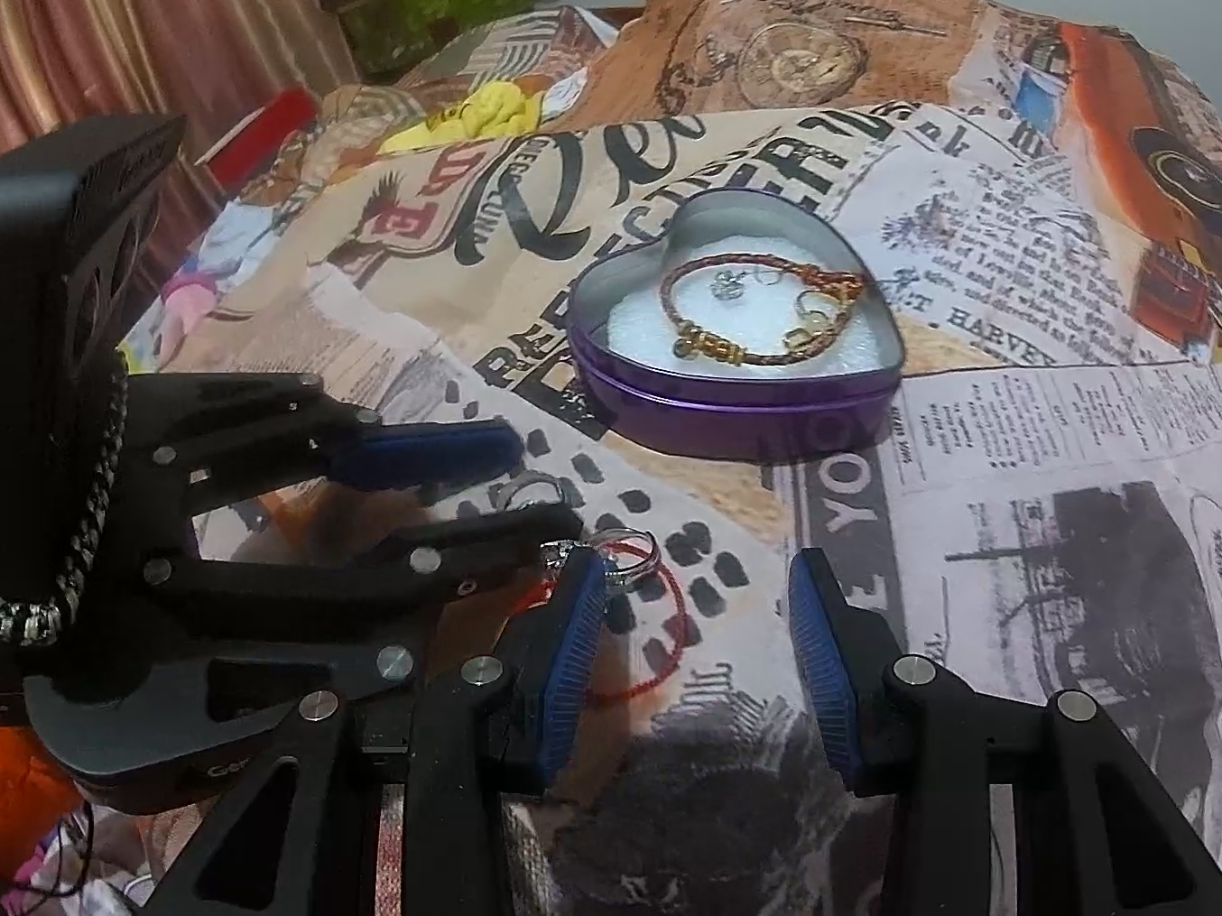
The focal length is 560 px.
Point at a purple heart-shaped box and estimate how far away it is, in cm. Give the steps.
Location: (754, 420)
Opposite edges: (569, 325), (896, 325)
Apparent size = 896 - 569 = 327 px
Actual size ≈ 9.8 cm
Depth = focal length · actual size / apparent size = 560 · 9.8 / 327 = 16.8 cm
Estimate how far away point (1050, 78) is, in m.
0.434
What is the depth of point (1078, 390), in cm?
17.5
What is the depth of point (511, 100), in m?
0.542
